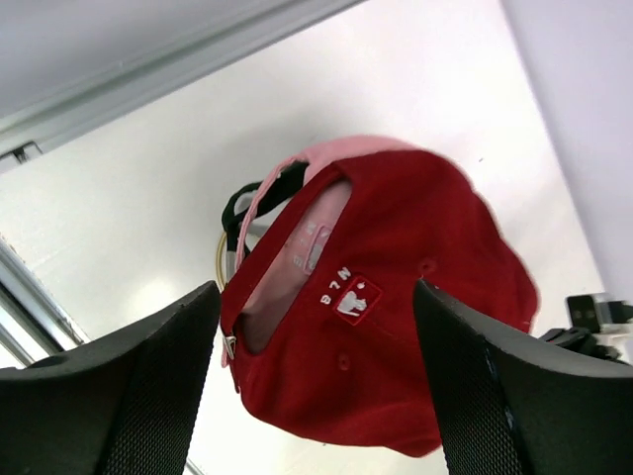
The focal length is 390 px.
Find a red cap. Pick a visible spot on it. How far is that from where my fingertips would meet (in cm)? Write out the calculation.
Where the fingertips would meet: pixel (311, 283), depth ≈ 14.9 cm
Red cap: pixel (337, 376), depth ≈ 21.1 cm
Forward = object depth − fingertip depth = 21.1 − 14.9 = 6.2 cm
Right of the fingertips ≈ 1.4 cm
Down from the fingertips ≈ 5.9 cm
Total distance = √(forward² + right² + down²) = √(6.2² + 1.4² + 5.9²) = 8.7 cm
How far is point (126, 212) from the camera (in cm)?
35.8
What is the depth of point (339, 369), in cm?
21.1
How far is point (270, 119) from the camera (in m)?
0.419
